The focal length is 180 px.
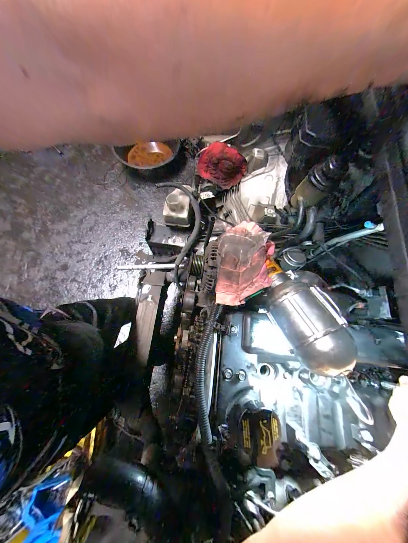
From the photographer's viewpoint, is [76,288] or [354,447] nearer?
[354,447]

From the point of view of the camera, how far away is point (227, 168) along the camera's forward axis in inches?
29.73

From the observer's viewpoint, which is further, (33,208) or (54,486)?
(33,208)

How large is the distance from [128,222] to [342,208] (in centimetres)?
150.0

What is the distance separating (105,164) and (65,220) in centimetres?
64.1

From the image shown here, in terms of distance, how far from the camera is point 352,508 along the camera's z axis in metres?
0.18

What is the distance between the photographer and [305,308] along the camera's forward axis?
25.8cm

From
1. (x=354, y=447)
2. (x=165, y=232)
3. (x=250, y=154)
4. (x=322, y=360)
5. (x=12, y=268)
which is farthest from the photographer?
(x=12, y=268)

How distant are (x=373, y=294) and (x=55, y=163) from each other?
7.936ft

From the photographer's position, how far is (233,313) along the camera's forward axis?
12.77 inches

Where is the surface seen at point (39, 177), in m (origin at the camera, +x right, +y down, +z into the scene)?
(-1.487, -0.853, 1.625)

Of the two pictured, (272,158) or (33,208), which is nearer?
(272,158)

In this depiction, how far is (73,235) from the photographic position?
1.52 m

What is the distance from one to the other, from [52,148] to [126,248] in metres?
1.23

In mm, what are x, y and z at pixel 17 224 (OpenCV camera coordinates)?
(-1604, -405, 1546)

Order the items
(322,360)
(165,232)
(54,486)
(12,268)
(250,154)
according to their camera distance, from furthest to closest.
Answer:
(12,268), (54,486), (165,232), (250,154), (322,360)

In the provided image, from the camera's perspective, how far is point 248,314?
324 mm

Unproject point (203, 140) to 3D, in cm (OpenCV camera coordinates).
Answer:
(-0.1, -61.5, 84.1)

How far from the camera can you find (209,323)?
29.5cm

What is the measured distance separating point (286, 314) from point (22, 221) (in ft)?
7.16

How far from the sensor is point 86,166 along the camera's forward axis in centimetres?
170.8

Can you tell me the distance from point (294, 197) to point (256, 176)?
0.25m

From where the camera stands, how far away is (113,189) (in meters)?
1.70
